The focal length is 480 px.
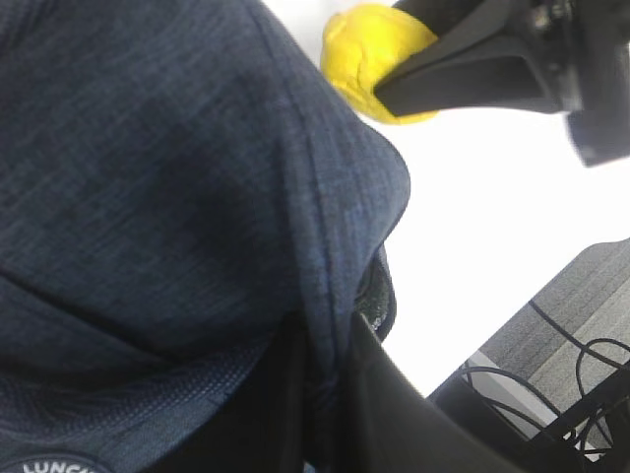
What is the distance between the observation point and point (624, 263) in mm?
1451

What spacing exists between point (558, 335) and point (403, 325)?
1.224 metres

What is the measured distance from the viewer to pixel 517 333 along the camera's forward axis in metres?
1.328

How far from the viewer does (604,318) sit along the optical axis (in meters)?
1.430

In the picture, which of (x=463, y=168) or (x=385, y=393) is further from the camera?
(x=463, y=168)

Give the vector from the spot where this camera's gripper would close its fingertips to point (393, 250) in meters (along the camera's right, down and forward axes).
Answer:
(0.053, -0.010, 0.225)

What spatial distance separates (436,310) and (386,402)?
0.969 feet

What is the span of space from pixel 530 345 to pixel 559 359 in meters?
0.118

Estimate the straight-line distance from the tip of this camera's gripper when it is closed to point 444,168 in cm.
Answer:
26.4

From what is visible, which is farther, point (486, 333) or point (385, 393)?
point (486, 333)

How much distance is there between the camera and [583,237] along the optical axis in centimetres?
41.1

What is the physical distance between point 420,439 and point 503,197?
0.340 meters

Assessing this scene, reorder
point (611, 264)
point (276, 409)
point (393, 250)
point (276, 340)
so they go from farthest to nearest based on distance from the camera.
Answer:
point (611, 264) > point (393, 250) > point (276, 340) > point (276, 409)

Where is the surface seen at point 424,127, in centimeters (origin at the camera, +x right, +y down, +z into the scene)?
(7.9, -6.7, 35.0)

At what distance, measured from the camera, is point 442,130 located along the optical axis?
355mm

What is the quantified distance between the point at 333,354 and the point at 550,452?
57.3cm

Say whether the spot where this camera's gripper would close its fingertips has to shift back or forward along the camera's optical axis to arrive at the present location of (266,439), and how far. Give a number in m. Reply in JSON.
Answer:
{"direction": "back", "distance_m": 0.052}

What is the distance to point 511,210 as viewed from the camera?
382mm

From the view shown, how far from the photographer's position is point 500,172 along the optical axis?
1.234 ft

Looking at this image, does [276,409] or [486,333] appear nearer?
[276,409]

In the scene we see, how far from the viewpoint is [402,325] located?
35.1cm

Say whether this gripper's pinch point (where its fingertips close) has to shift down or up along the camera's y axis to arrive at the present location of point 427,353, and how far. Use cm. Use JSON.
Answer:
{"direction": "down", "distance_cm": 6.6}

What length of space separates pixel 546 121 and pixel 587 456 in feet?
1.242

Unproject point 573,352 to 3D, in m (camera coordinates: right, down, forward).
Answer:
(0.738, 0.376, 1.398)

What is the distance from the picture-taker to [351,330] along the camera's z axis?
0.349 feet

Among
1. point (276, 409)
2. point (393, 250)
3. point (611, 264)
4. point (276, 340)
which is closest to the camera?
point (276, 409)

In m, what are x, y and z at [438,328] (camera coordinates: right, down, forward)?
(0.092, 0.080, 0.363)
